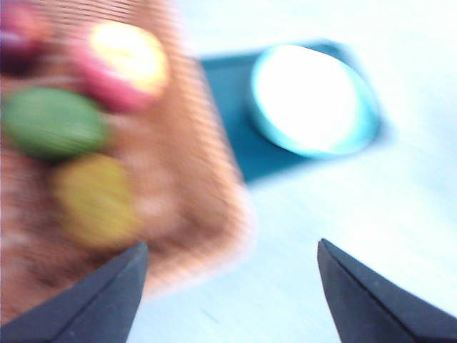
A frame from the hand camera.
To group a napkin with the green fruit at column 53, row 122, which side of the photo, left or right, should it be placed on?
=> left
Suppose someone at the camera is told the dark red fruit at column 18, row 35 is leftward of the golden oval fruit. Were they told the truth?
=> yes
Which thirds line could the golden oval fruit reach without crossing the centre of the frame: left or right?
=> left
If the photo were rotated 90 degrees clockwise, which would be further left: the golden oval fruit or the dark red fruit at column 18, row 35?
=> the golden oval fruit
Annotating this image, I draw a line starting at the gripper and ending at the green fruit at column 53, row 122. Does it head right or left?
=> left
